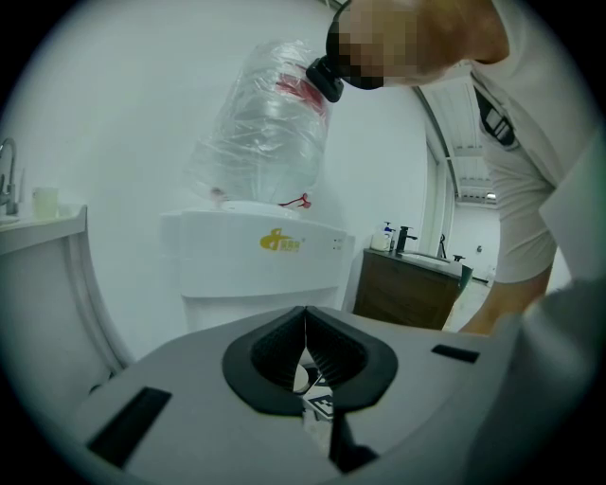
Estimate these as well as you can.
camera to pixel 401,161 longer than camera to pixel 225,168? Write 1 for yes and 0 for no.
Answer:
1
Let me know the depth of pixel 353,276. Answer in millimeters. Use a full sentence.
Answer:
The depth of pixel 353,276 is 737mm.
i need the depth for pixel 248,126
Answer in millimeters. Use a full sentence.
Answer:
Looking through the camera, pixel 248,126 is about 180mm away.
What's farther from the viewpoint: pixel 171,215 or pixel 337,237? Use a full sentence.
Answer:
Comparing pixel 171,215 with pixel 337,237, the object at greater depth is pixel 337,237.
